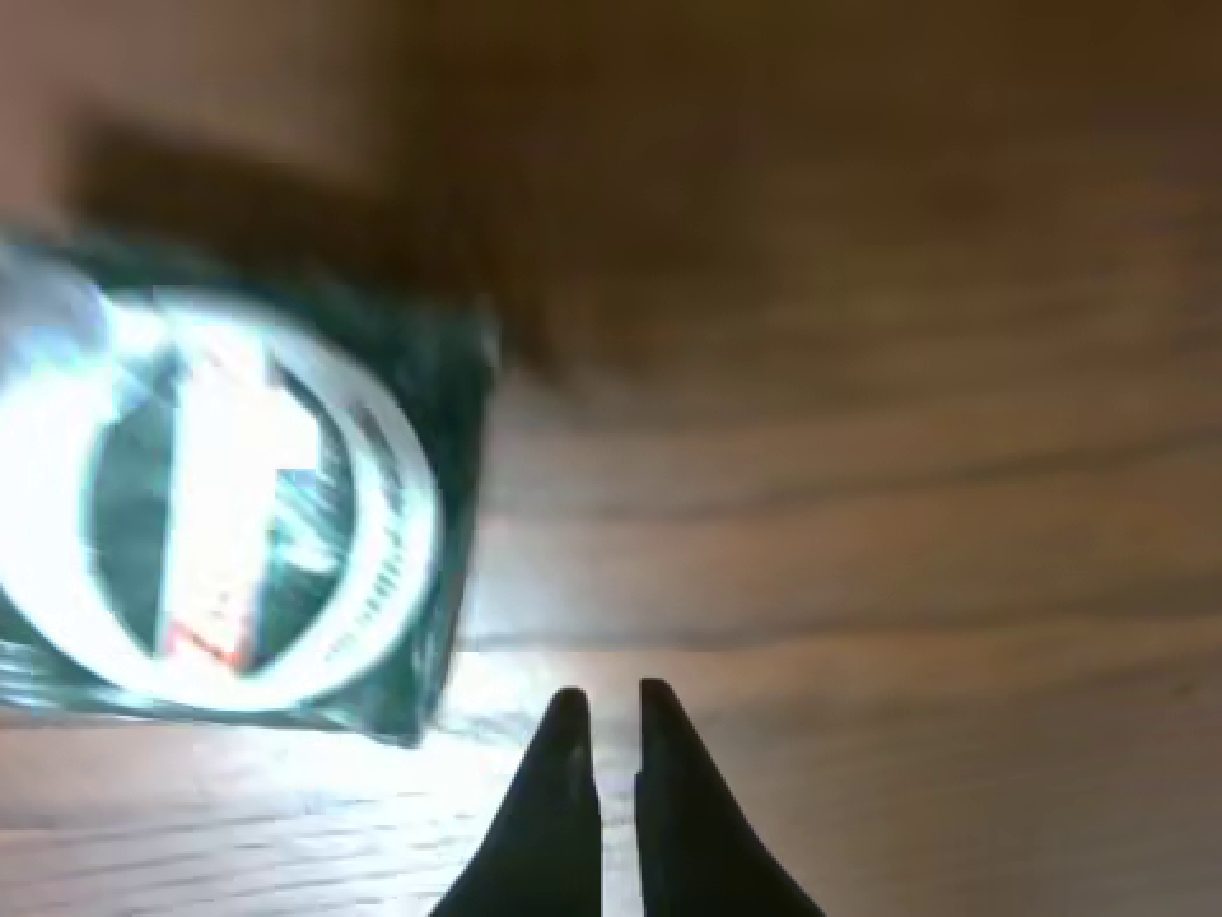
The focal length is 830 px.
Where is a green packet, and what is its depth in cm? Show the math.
Pixel: (220, 459)
Endpoints: (187, 720), (232, 271)
Span in pixels = √((232 − 187)² + (720 − 271)²) = 451 px
Actual span ≈ 6.1 cm
Distance = focal length × actual span / span in pixels = 830 × 6.1 / 451 = 11.2 cm
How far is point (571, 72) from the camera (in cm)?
12.1
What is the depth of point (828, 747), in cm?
16.2
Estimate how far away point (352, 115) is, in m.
0.118
